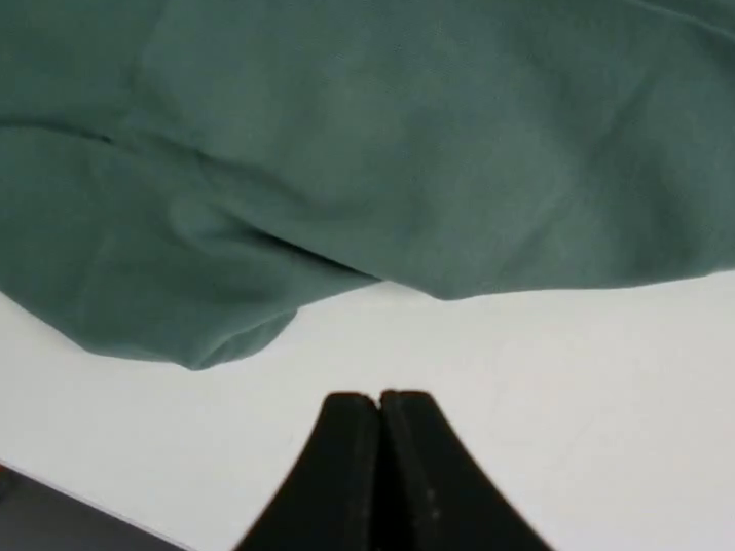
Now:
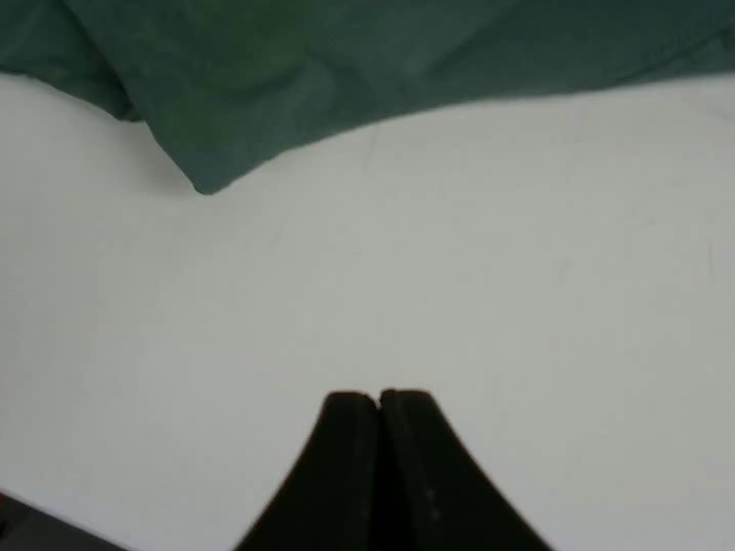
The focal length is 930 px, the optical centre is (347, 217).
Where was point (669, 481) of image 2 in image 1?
[683, 449]
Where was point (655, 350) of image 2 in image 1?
[670, 312]
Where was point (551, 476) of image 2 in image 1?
[559, 443]
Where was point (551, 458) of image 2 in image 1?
[559, 425]
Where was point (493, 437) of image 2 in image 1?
[499, 402]
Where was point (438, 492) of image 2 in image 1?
on the gripper
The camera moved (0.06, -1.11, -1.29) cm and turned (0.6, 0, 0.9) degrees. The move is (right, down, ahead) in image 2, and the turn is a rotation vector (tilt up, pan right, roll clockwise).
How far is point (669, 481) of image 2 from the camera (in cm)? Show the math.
Same point in image 1: (683, 449)
Lens distortion: small
With the camera's turn undone = (683, 449) rotated by (-0.6, 0, -0.9) degrees = (688, 454)
Parallax in y = 454 − 481 = -27 px
Pixels from centre = 454 − 217 = 237 px
Depth = (focal length × move down − pixels from centre × move ahead) ÷ parallax = (930 × (-1.11) − 237 × (-1.29)) ÷ (-27) = (-1032.3 − (-305.73)) ÷ (-27) = -726.57 ÷ (-27) = 26.9 cm
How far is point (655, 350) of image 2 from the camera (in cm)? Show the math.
Same point in image 1: (670, 312)
Lens distortion: small
With the camera's turn undone = (670, 312) rotated by (-0.6, 0, -0.9) degrees = (672, 317)
Parallax in y = 317 − 350 = -33 px
Pixels from centre = 317 − 217 = 100 px
Depth = (focal length × move down − pixels from centre × move ahead) ÷ parallax = (930 × (-1.11) − 100 × (-1.29)) ÷ (-33) = (-1032.3 − (-129)) ÷ (-33) = -903.3 ÷ (-33) = 27.4 cm
